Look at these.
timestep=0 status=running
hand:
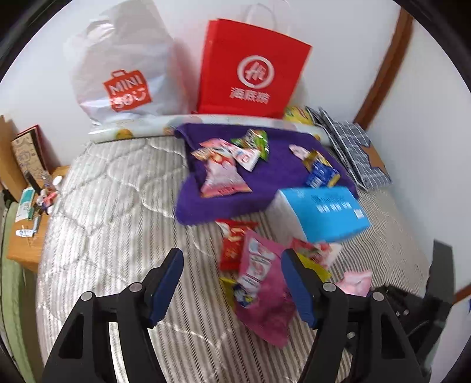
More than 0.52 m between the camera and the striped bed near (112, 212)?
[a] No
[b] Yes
a
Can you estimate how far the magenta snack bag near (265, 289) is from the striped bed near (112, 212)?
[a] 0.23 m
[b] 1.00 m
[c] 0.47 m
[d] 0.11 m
a
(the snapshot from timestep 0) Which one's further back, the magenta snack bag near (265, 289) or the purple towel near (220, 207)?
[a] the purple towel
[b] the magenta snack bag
a
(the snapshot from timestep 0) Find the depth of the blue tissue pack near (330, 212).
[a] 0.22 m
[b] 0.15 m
a
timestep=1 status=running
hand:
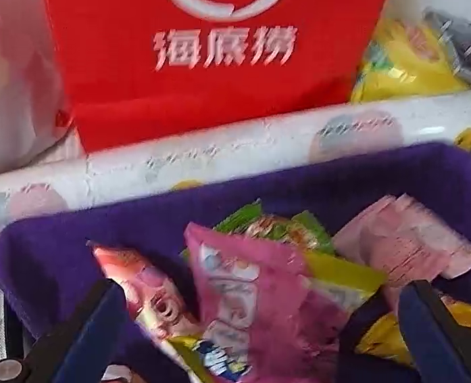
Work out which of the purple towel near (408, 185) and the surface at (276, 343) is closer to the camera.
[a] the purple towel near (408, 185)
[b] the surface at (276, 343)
b
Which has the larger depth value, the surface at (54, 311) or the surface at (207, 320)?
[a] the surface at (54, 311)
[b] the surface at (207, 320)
a
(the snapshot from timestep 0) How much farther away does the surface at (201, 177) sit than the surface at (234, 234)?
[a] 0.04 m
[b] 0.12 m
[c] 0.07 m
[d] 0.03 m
a
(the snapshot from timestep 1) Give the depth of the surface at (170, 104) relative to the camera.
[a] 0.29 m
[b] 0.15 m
a
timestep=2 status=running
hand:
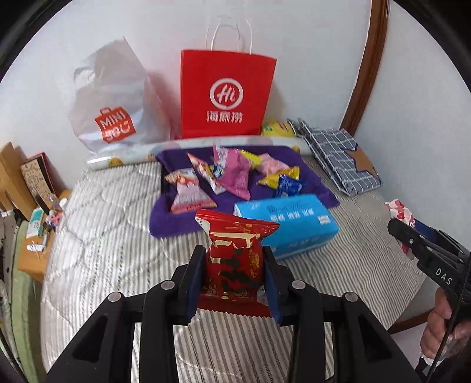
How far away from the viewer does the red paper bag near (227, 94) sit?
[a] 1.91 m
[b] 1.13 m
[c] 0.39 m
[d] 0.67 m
c
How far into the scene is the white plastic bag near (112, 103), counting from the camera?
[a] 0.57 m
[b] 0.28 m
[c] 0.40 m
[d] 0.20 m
b
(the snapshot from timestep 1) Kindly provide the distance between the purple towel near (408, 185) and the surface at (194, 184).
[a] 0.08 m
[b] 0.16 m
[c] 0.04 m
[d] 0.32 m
b
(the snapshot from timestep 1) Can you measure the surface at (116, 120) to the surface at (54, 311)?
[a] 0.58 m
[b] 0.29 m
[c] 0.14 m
c
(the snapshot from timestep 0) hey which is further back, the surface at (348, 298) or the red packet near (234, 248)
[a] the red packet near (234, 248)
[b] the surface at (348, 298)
a
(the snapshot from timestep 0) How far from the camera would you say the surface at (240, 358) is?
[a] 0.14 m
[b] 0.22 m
a
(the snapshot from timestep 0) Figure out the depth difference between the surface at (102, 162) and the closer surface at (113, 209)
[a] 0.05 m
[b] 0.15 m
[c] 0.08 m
a
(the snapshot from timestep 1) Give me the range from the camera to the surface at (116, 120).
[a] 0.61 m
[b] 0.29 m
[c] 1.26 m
b
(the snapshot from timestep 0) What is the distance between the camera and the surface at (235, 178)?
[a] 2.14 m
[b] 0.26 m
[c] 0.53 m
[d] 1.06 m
b
